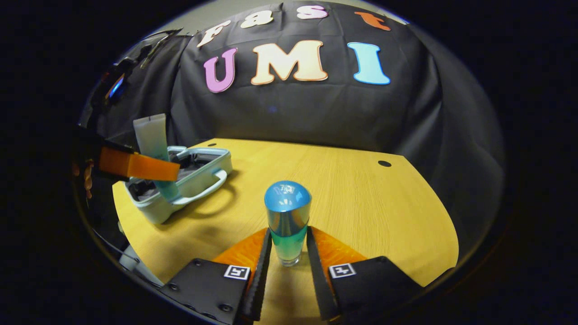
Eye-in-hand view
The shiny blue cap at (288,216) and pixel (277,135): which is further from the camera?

Pixel (277,135).

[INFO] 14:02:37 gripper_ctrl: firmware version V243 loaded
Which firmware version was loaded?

Firmware version V243 was loaded.

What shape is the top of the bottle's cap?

Rounded, like a dome.

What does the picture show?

A gripper holds a small bottle with a shiny blue cap over a wooden table, with a pale blue case to the left and colorful letters on a black cloth behind.

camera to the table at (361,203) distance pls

About 30.0cm.

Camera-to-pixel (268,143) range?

About 71.9cm.

